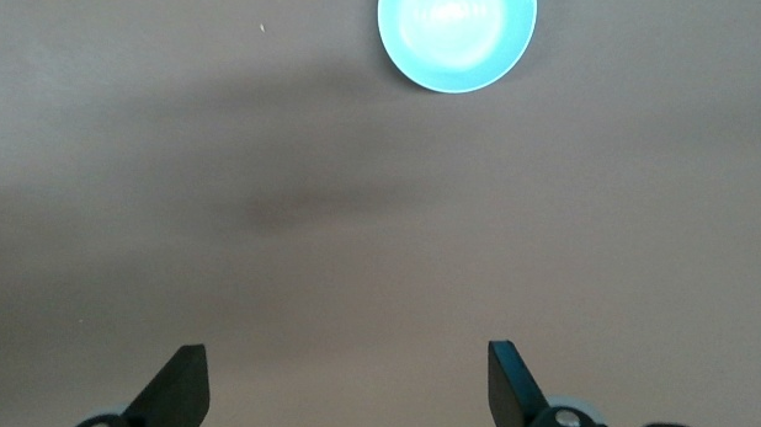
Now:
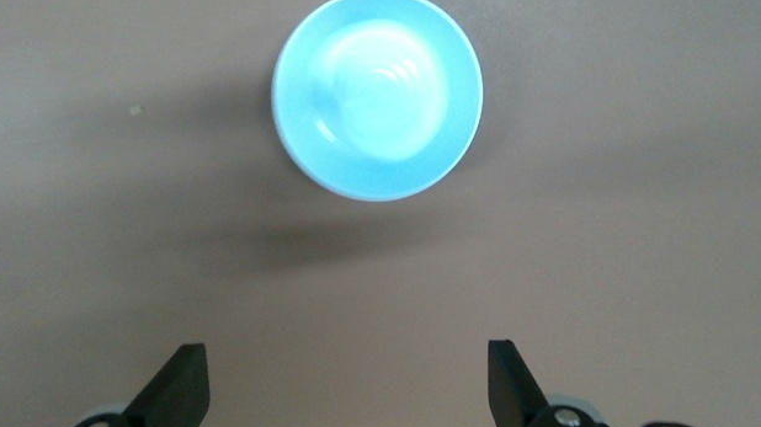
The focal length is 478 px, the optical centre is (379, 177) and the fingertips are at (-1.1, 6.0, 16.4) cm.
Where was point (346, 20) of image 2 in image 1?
out of view
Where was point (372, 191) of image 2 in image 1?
[440, 88]
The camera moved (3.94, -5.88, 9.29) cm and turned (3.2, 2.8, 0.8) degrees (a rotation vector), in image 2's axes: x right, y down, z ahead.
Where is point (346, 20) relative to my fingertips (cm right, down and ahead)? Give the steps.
Match in image 1: out of view, so can't triangulate
Estimated depth ≈ 29.5 cm
Right of the camera = (x - centre x) * depth / focal length = (346 - 379) * 29.5 / 478 = -2.0 cm
Down from the camera = (y - centre y) * depth / focal length = (20 - 177) * 29.5 / 478 = -9.7 cm
From the fingertips = (right, down, depth) - fingertips = (-2.0, -9.7, 29.5) - (-1.1, 6.0, 16.4) = (-0.9, -15.7, 13.1) cm
Between the fingers? no
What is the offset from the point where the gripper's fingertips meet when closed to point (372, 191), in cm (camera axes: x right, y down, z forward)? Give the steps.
Match in image 1: (440, 88)
Lens distortion: small
Corrected for the turn = (440, 88) rotated by (-3.2, -2.8, -0.8) degrees = (415, 115)
Shift in y = 115 - 191 = -76 px
Pixels from centre = 115 - 177 = -62 px
Depth = (focal length * move down - pixels from centre * move ahead) / shift = (478 * (-5.88) - (-62) * 9.29) / (-76) = (-2810.64 - (-575.98)) / (-76) = -2234.66 / (-76) = 29.4 cm
Right of the camera = (x - centre x) * depth / focal length = (372 - 379) * 29.4 / 478 = -0.4 cm
Down from the camera = (y - centre y) * depth / focal length = (191 - 177) * 29.4 / 478 = 0.9 cm
From the fingertips = (right, down, depth) - fingertips = (-0.4, 0.9, 29.4) - (-1.1, 6.0, 16.4) = (0.7, -5.1, 13.0) cm
Between the fingers? no
